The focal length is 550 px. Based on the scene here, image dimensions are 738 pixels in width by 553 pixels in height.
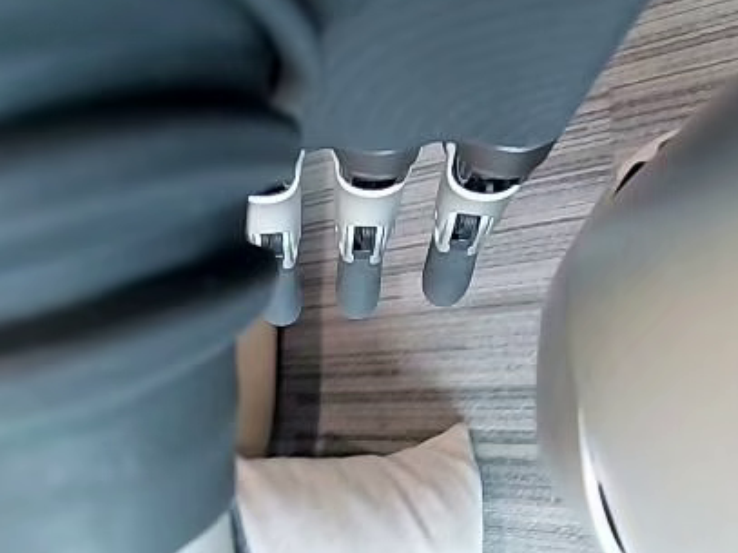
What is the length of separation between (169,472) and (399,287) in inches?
24.39

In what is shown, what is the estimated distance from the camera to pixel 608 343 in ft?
0.308

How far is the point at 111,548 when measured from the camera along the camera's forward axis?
56 mm

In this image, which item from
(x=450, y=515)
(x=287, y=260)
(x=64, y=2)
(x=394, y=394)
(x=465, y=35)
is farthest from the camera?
(x=394, y=394)

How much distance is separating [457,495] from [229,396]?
1.718ft

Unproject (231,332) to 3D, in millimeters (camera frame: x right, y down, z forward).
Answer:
(-16, 7, 63)

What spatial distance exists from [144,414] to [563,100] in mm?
80

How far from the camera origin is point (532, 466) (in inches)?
22.52

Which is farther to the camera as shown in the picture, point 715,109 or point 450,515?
point 450,515

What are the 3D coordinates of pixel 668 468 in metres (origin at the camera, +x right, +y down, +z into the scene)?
(0.045, 0.029, 0.084)

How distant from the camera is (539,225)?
0.616 meters

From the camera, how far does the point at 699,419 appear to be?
79 mm

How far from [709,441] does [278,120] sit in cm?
7.2

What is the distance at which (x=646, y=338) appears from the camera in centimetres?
8.7

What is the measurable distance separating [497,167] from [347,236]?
6.0 cm

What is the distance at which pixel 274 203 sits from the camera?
0.133 metres

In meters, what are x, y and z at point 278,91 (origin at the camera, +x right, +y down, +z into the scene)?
(-0.011, -0.021, 0.067)

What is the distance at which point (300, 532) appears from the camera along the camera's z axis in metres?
0.416

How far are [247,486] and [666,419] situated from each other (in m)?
0.400

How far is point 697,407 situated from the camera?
0.080 metres

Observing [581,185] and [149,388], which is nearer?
[149,388]

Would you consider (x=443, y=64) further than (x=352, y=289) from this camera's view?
No

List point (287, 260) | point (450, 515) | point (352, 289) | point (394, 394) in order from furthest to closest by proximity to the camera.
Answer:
point (394, 394) → point (450, 515) → point (352, 289) → point (287, 260)
